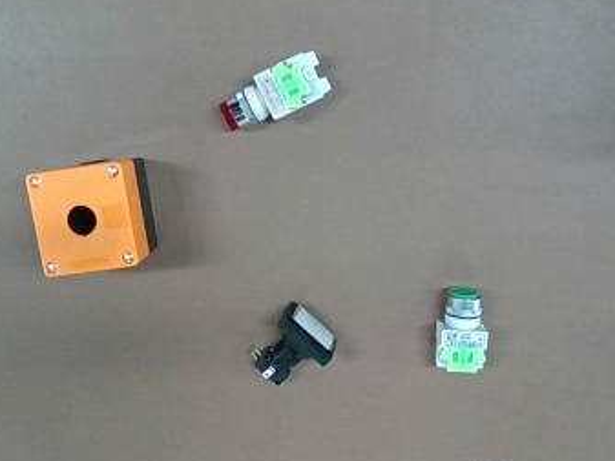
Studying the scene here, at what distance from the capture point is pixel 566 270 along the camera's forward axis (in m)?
0.57

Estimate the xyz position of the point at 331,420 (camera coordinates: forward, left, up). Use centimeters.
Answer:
(60.3, -2.0, -16.1)

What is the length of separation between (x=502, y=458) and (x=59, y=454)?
382 mm

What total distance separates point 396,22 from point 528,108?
123mm

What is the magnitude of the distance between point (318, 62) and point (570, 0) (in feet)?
0.65

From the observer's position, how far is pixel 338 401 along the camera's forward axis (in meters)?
0.60

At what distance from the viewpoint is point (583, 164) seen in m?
0.56

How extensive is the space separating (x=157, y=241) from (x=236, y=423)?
0.17m

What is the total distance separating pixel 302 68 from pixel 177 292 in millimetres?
209

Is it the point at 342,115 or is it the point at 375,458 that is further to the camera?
the point at 375,458

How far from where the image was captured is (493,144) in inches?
21.96

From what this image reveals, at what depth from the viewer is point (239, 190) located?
1.870ft

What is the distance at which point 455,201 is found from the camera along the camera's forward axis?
56.7cm

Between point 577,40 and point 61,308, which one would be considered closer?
point 577,40

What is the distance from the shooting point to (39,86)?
22.02 inches

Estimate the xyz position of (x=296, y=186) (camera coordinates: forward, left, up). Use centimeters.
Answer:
(56.8, 0.9, 3.5)

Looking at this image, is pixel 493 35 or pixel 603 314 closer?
pixel 493 35

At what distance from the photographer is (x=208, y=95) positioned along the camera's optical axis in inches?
21.93

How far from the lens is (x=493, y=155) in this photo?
559 mm

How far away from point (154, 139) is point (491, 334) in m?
0.32

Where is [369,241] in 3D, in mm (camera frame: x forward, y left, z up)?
(575, -50, -9)
